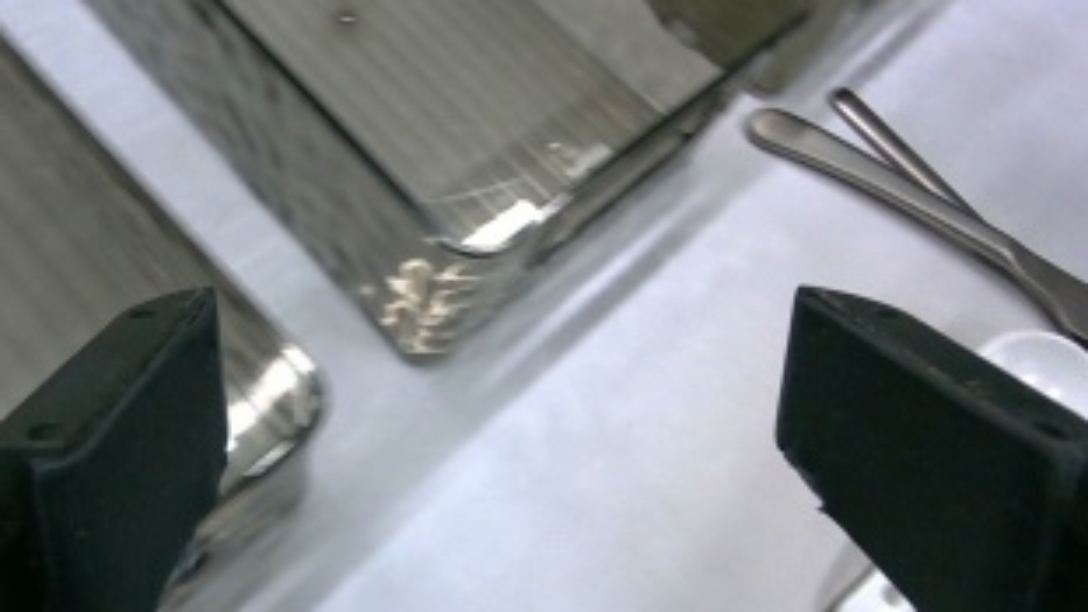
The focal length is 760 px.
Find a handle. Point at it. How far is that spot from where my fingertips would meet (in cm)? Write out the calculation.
Where the fingertips would meet: pixel (508, 327), depth ≈ 11.4 cm
Handle: pixel (781, 131), depth ≈ 31.0 cm
Ahead = object depth - fingertip depth = 31.0 - 11.4 = 19.6 cm
Right of the fingertips ≈ 12.9 cm
Down from the fingertips ≈ -6.7 cm
Total distance = sqrt(ahead^2 + right^2 + down^2) = sqrt(19.6^2 + 12.9^2 + (-6.7)^2) = 24.4 cm
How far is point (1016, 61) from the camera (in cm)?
36.0
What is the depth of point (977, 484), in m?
0.068
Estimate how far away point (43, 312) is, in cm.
22.4
